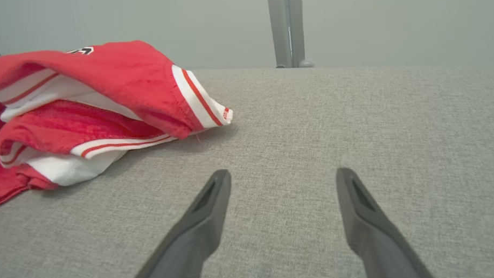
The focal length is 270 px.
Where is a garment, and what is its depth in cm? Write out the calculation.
Pixel: (59, 109)
Endpoints: (51, 51), (97, 174)
Size in pixels = sqrt((97 - 51)^2 + (174 - 51)^2) = 131 px
Real size: about 10.0 cm
Depth = focal length * real size / size in pixels = 270 * 10.0 / 131 = 20.6 cm
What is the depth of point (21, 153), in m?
0.200
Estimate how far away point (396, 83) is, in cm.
27.7
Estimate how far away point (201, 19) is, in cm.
62.7
